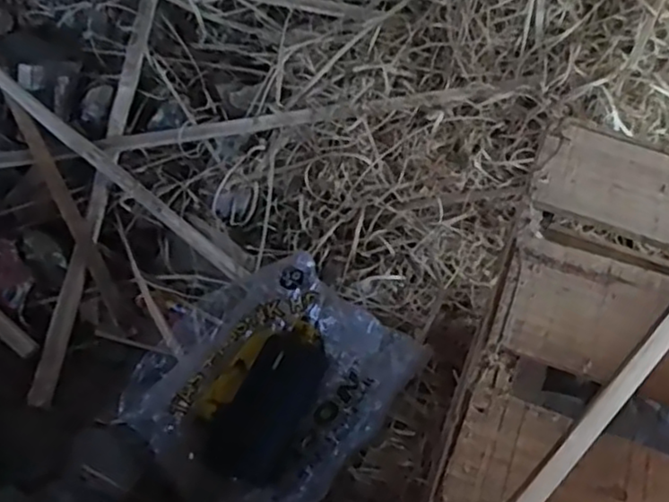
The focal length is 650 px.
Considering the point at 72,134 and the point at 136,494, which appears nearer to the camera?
the point at 136,494

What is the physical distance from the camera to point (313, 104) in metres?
0.936

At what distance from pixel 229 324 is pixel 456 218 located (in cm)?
31.5

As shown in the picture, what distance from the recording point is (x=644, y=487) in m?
0.326

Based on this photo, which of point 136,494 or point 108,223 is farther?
point 108,223

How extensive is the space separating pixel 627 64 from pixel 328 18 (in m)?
0.467

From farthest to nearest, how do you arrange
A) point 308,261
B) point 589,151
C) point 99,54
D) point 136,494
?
point 99,54 > point 308,261 > point 136,494 > point 589,151

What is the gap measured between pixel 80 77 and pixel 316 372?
607 millimetres

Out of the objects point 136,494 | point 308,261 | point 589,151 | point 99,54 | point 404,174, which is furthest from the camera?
point 99,54

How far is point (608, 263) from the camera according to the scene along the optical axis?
1.360ft

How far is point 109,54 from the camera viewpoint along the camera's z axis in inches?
42.35

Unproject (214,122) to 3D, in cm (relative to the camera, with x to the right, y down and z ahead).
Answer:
(-17.1, -18.4, 96.2)

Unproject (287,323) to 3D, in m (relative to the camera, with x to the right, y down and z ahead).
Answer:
(-0.055, 0.087, 0.780)

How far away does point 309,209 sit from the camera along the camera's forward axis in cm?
90.3

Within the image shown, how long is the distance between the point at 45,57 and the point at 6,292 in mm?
402

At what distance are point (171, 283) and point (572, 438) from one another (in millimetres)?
669

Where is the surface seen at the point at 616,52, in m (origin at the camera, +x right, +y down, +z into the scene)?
(0.368, -0.258, 0.834)

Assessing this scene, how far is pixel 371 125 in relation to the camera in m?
0.911

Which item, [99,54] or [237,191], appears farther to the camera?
[99,54]

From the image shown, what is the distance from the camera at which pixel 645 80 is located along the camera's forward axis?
33.06 inches

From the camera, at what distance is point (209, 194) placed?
3.046 ft

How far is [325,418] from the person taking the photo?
2.338 feet

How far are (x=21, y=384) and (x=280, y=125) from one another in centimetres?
46.9
